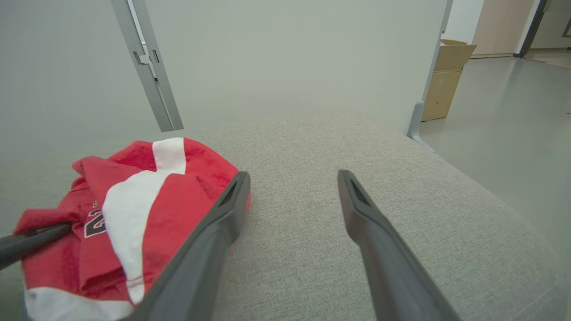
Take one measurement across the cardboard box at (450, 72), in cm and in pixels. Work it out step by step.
Physical span ≈ 45.7 cm
Opposite edges: (438, 118), (459, 41)
Span in the image = √((459 - 438)² + (118 - 41)²) = 80 px
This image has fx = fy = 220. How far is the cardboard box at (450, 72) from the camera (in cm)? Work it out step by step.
Depth = focal length × physical span / span in the image = 220 × 45.7 / 80 = 125.7 cm
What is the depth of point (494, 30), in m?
2.767
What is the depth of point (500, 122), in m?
1.315
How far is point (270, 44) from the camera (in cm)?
68.7
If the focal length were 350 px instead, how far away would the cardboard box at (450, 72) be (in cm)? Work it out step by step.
Depth = focal length × physical span / span in the image = 350 × 45.7 / 80 = 199.9 cm
